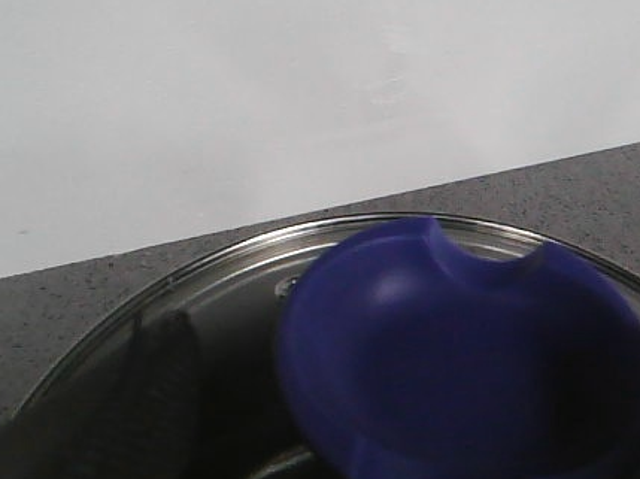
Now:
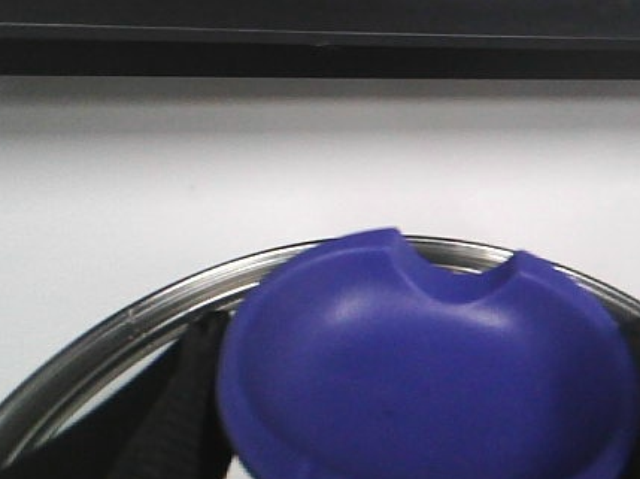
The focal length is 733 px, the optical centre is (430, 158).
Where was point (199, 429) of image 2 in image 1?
on the gripper
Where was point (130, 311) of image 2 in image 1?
moved
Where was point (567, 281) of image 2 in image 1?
moved
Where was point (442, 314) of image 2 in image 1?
moved
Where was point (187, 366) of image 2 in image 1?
on the gripper
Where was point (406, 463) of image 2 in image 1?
moved
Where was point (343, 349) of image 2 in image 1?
moved
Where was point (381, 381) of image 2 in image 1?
moved
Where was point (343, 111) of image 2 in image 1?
out of view
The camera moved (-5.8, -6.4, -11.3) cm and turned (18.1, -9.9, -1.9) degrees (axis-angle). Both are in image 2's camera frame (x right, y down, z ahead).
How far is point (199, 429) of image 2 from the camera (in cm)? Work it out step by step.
Match in image 1: it moves with the camera, so can't triangulate
Estimated depth ≈ 9.8 cm
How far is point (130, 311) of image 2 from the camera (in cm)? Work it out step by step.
Match in image 1: it moved, so can't triangulate
Estimated depth ≈ 15.9 cm
